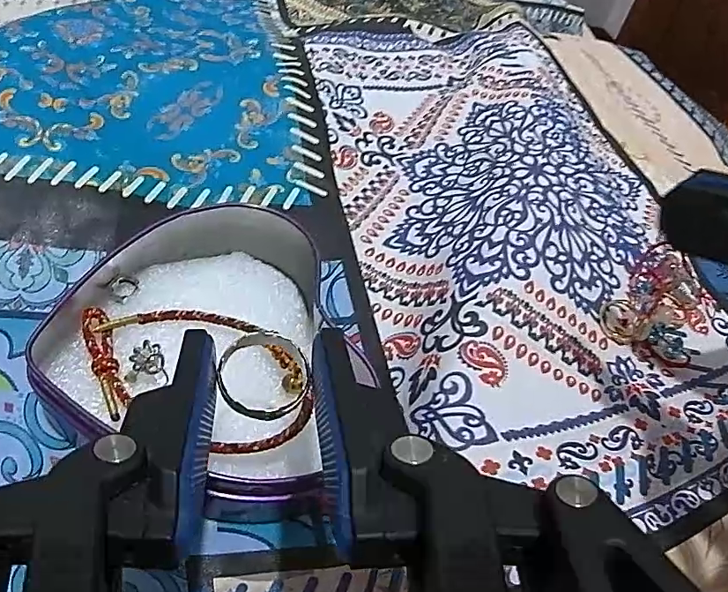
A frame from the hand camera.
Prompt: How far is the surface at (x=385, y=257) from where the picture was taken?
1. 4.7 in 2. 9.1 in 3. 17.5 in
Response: 2.

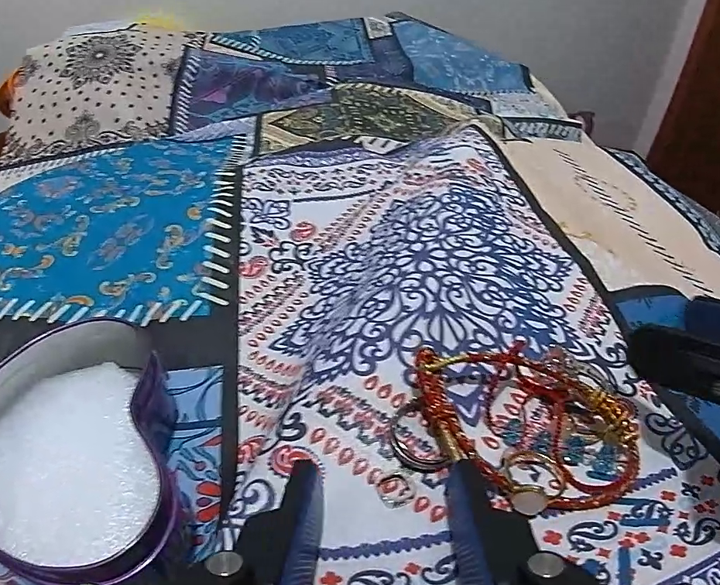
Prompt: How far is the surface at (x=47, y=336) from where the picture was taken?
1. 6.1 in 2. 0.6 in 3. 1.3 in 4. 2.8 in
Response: 1.

